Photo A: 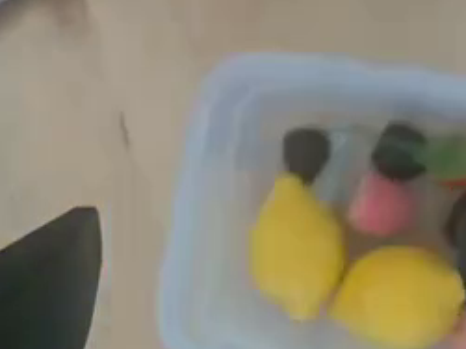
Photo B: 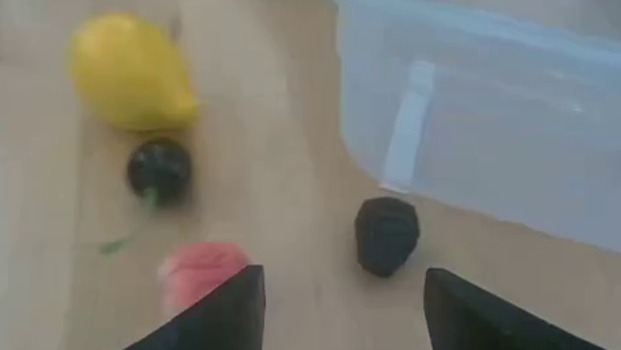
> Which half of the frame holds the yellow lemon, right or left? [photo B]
left
